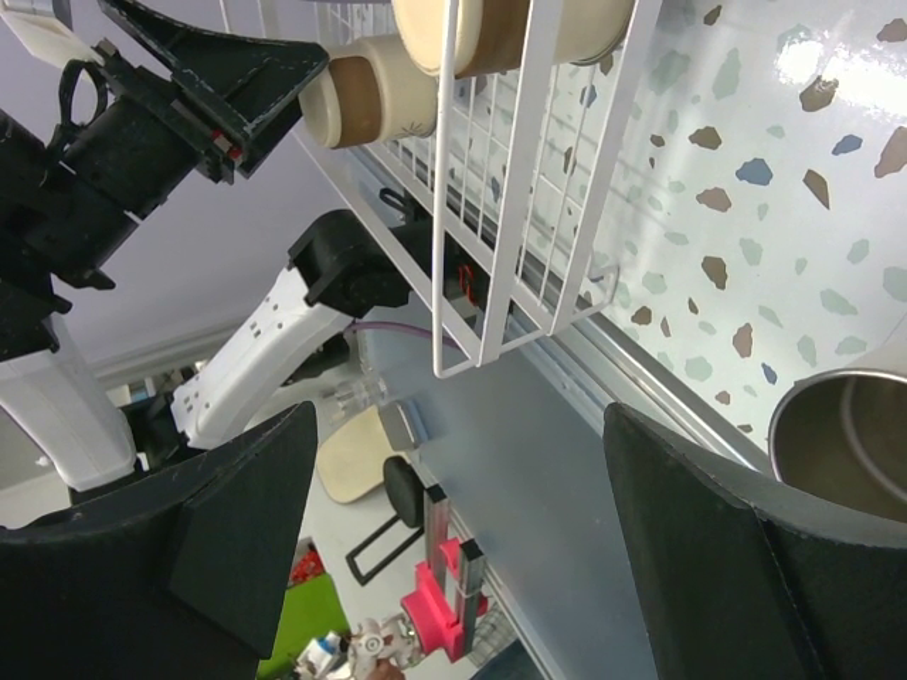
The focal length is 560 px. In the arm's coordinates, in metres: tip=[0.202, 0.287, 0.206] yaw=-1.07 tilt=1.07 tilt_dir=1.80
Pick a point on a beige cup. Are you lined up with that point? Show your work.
Beige cup: pixel (370, 98)
Where the gripper would land if lowered vertically: (875, 251)
Error right in the picture ≈ -0.286 m
Error up in the picture ≈ 0.015 m
Picture right, in the arm's axes = (cos(yaw), sin(yaw)) = (cos(-1.07), sin(-1.07)) = (0.480, -0.877)
Picture up, in the arm's axes = (-sin(yaw), cos(yaw)) = (0.877, 0.480)
Move = error right × picture right + error up × picture up = -0.286 × (0.480, -0.877) + 0.015 × (0.877, 0.480) = (-0.124, 0.258) m
New position = tip + move = (0.202, 0.287) + (-0.124, 0.258) = (0.078, 0.545) m
Distance to move = √((-0.124)² + 0.258²) = 0.286 m
Lined up (within 0.02 m)? 0.286 ≥ 0.02, so no
